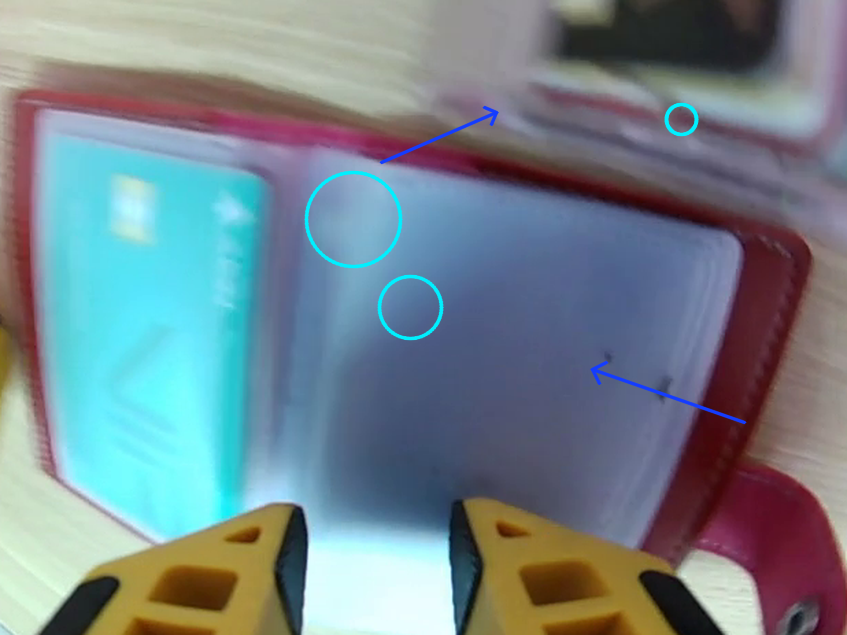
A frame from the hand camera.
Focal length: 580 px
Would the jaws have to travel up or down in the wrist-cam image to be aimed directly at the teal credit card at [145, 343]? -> up
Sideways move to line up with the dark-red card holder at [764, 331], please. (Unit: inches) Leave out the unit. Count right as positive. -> 2.3
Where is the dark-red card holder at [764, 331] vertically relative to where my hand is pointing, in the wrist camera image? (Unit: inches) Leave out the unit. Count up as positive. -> 1.5
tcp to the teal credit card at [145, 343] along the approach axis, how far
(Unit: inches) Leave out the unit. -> 0.9
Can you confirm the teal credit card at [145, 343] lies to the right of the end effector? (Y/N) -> N
